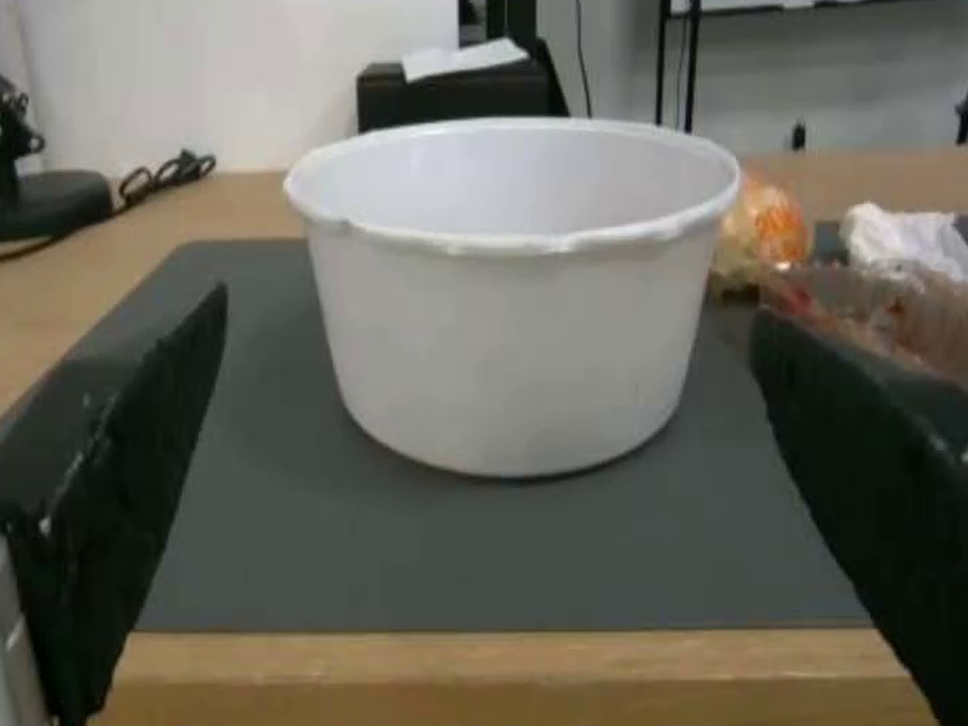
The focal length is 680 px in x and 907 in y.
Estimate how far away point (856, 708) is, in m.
0.23
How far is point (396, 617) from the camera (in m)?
0.26
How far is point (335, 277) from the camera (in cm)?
30.0
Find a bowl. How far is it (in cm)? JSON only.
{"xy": [512, 293], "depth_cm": 26.1}
